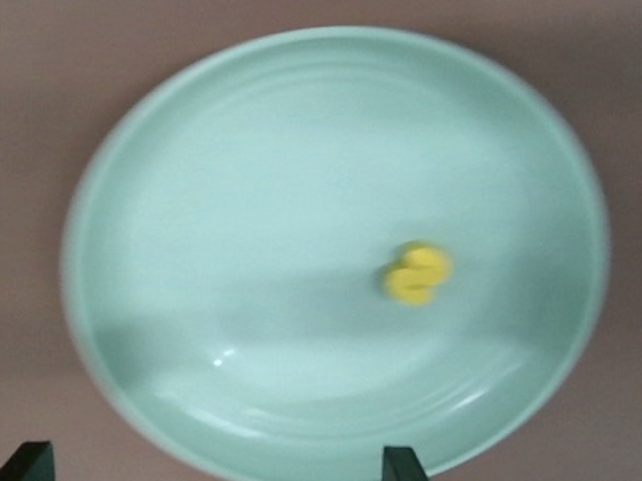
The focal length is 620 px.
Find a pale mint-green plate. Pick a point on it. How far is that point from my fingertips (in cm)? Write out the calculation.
Where the fingertips would meet: at (222, 464), depth ~ 16.4 cm
Pale mint-green plate: at (244, 212), depth ~ 24.2 cm
Ahead = object depth - fingertip depth = 24.2 - 16.4 = 7.8 cm
Right of the fingertips ~ 0.3 cm
Down from the fingertips ~ -7.0 cm
Distance = sqrt(ahead**2 + right**2 + down**2) = sqrt(7.8**2 + 0.3**2 + (-7.0)**2) = 10.5 cm
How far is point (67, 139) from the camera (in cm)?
23.3
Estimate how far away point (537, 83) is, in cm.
22.1
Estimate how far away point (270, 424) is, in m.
0.281
